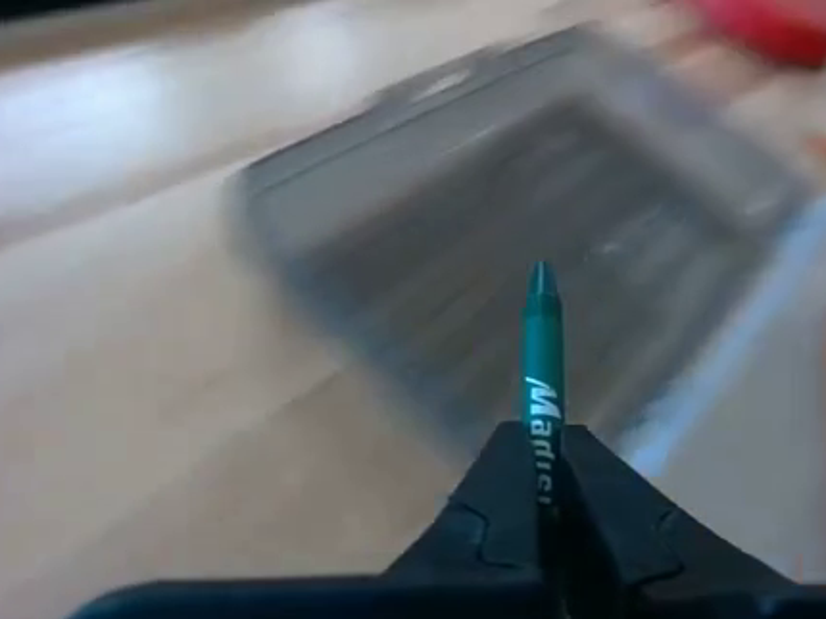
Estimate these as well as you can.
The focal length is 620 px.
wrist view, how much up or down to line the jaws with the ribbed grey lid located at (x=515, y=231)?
up by 16mm
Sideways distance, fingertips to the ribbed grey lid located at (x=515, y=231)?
left by 5mm
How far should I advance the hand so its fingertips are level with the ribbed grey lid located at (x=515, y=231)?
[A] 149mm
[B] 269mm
[A]
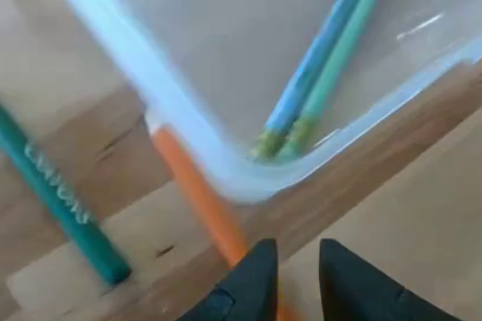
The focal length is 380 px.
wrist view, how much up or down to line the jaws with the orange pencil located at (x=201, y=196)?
up by 11mm
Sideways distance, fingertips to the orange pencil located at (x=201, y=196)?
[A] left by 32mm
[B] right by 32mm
[A]
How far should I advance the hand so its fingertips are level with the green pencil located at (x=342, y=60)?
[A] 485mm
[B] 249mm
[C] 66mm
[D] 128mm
[C]
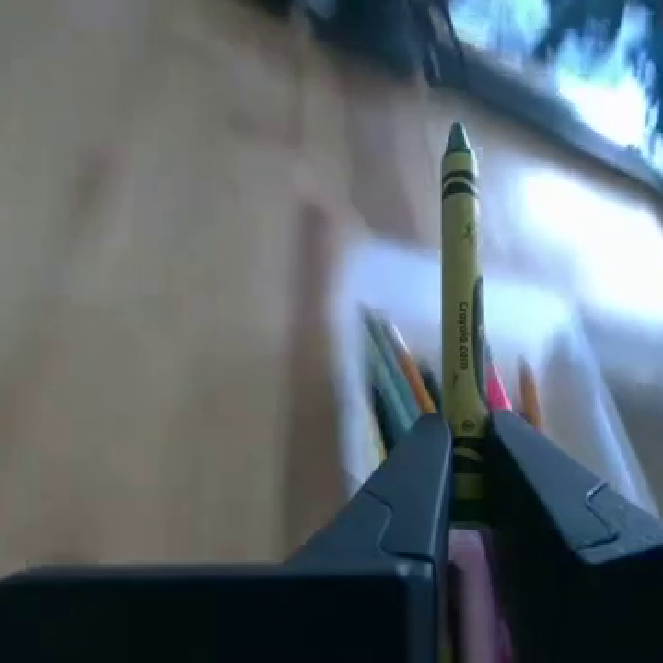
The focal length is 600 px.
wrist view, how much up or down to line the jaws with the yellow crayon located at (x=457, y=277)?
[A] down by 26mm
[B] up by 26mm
[B]
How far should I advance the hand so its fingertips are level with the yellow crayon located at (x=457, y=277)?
14mm
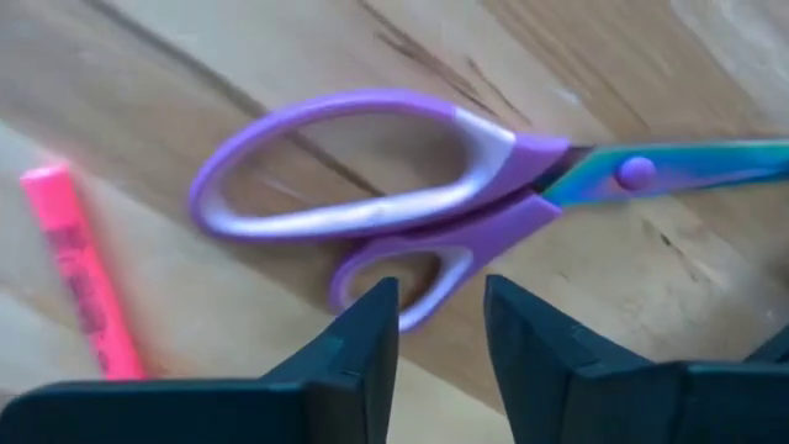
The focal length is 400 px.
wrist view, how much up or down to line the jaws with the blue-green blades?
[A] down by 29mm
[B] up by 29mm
[B]
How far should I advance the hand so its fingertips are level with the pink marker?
14mm
